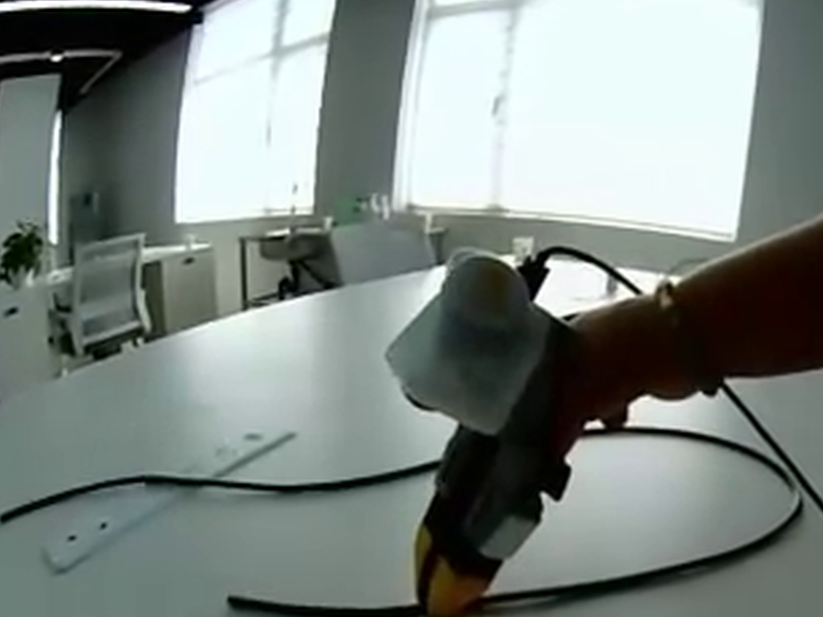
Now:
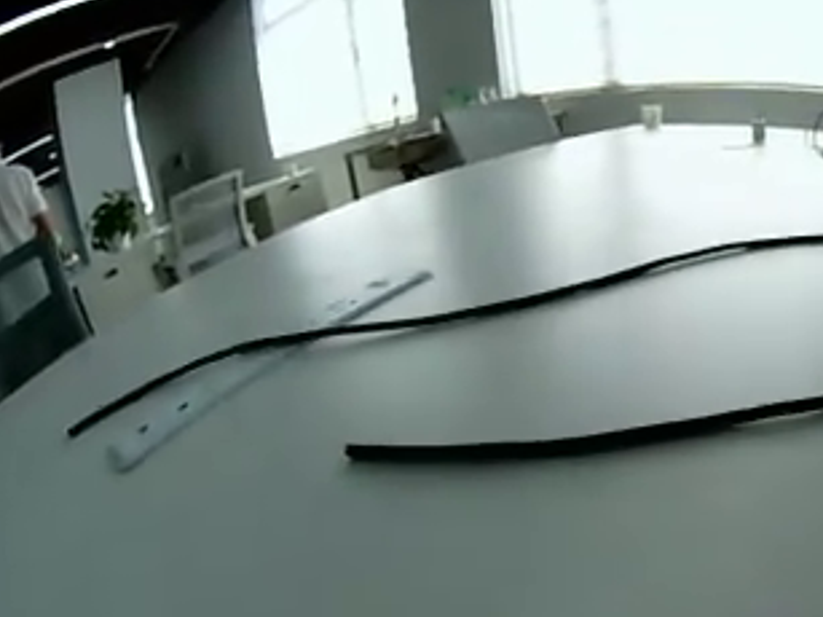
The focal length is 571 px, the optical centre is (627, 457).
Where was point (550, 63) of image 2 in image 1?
[440, 179]
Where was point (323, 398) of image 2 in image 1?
[214, 543]
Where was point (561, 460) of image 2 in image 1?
out of view
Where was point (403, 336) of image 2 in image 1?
[273, 498]
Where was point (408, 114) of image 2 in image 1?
[304, 205]
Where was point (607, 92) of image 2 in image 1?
[489, 215]
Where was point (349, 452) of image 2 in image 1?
[231, 602]
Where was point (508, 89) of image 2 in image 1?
[399, 198]
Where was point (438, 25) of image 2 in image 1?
[348, 120]
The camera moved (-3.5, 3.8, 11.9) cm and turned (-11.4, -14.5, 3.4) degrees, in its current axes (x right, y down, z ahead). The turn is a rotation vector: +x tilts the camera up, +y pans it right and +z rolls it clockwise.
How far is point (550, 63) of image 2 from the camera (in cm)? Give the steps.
Match in image 1: (440, 179)
Lens distortion: too large to triangulate
Estimated depth ≈ 236.2 cm
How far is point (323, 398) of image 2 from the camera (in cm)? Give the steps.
Match in image 1: (214, 543)
Lens distortion: too large to triangulate
Estimated depth ≈ 28.6 cm
